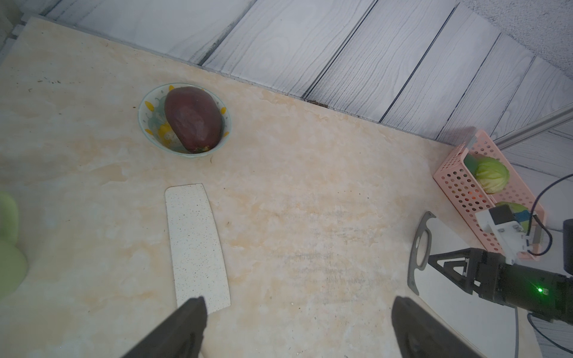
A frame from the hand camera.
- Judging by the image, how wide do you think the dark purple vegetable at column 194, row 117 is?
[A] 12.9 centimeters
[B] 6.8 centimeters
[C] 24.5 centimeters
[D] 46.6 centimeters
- B
